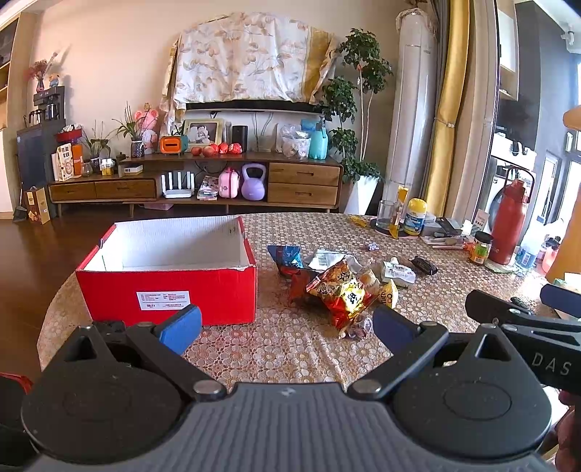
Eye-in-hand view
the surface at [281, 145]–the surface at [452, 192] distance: 51.0 in
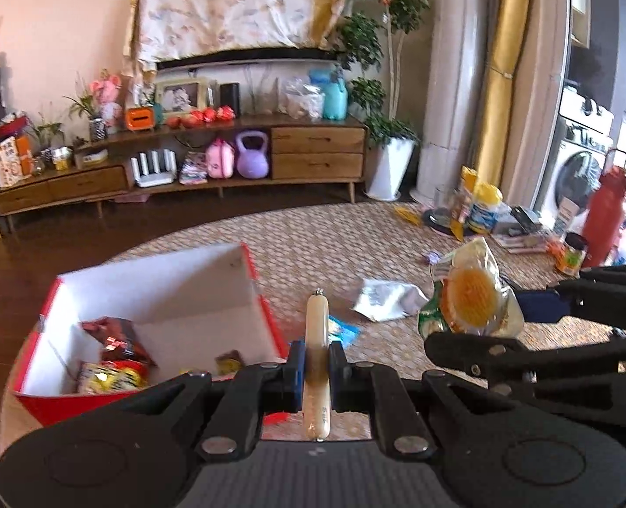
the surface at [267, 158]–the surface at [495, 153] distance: 50.4 in
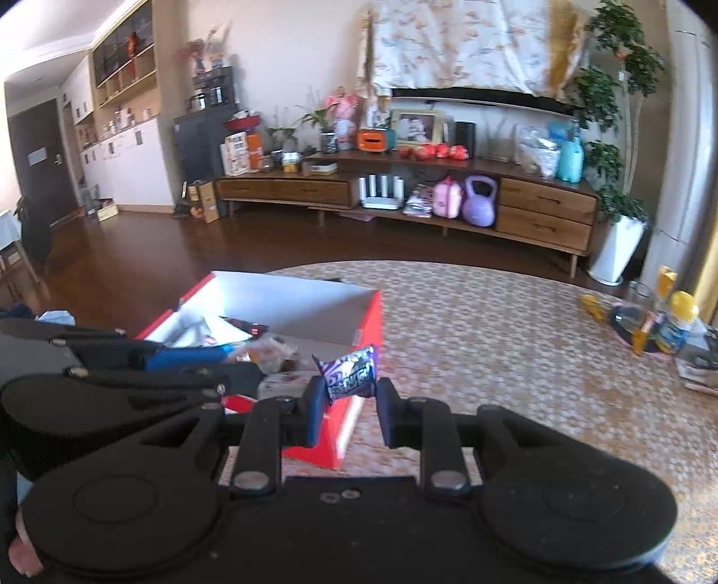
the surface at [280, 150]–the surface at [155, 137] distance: 52.8 in
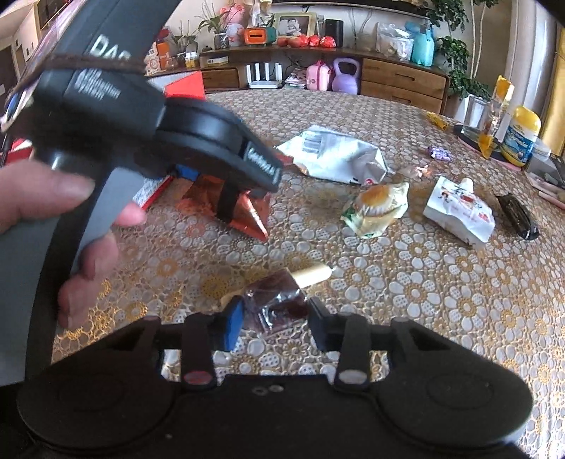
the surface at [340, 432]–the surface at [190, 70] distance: 86.0 in
